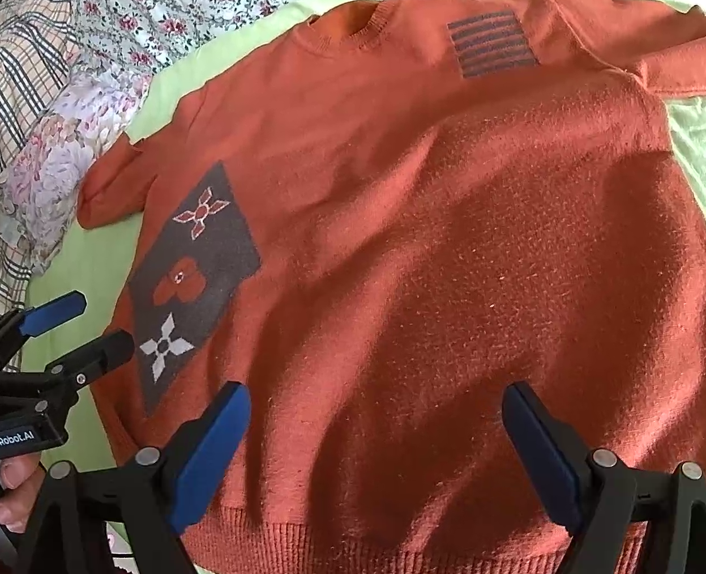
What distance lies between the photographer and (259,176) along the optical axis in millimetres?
295

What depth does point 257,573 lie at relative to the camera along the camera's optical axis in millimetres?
146

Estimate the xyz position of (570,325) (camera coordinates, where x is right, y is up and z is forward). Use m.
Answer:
(0.097, -0.017, 0.133)

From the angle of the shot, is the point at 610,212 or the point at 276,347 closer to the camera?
the point at 610,212

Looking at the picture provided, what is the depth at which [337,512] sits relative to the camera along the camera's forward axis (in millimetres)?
147

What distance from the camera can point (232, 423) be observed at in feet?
0.320

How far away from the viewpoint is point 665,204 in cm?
12.5

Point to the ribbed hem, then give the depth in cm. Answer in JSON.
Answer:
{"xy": [407, 567], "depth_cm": 11.4}

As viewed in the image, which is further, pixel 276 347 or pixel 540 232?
pixel 276 347

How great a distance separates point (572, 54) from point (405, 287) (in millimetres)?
257

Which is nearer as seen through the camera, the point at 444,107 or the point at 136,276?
the point at 444,107

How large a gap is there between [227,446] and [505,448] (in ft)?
0.347

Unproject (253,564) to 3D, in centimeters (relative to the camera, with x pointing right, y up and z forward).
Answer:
(-6.1, -15.9, 14.9)

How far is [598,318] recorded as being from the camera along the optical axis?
127mm

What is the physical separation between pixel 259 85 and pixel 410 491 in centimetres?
42.8

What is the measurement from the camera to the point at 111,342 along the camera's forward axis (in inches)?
5.81

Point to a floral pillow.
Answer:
(56, 154)

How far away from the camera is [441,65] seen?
27.9 cm

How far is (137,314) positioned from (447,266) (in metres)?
0.278
